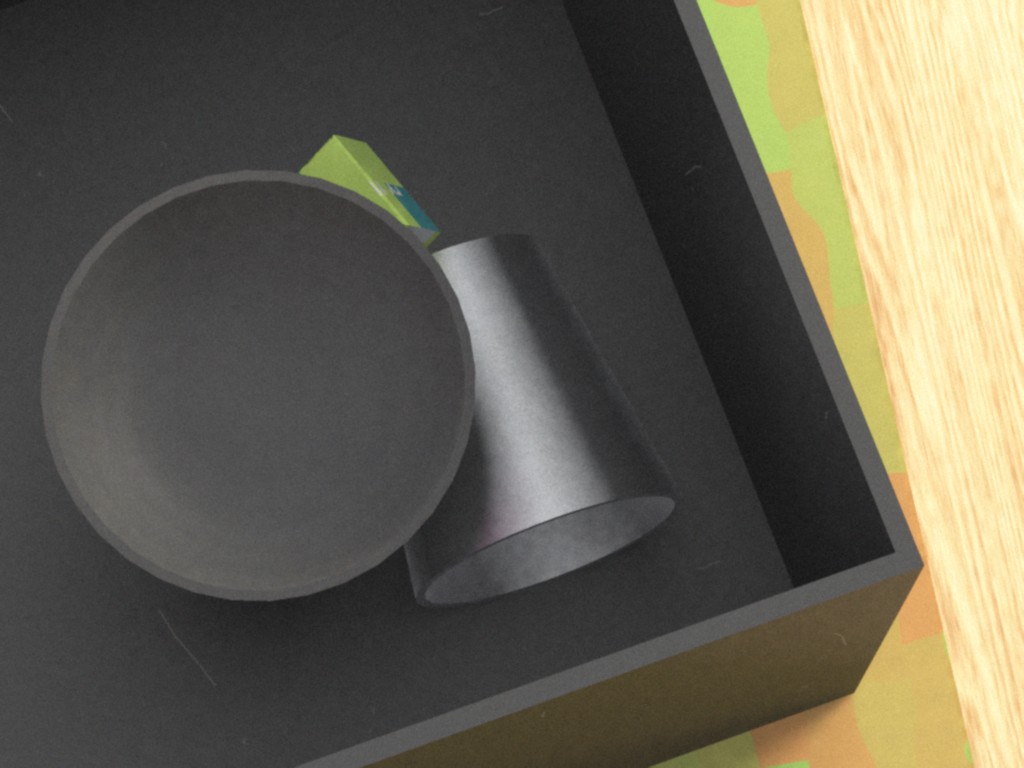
(1) How far does the cup lie from the point of view of this shot? Give it in metres.
Solution: Along the camera's viewing axis, the cup is 1.30m out.
(2) Compute the depth of the bowl in camera coordinates. Give it in metres.
Solution: The bowl is at a depth of 1.31m.
(3) what's the real distance the bowl seen at (258, 385) to the cup seen at (534, 441)
Give it in metres.
Solution: Between the bowl seen at (258, 385) and the cup seen at (534, 441), the distance is 0.08m.
(4) I'd like to know the width of the bowl. Give it in metres.
Solution: Side to side, the width of the bowl is about 0.12m.
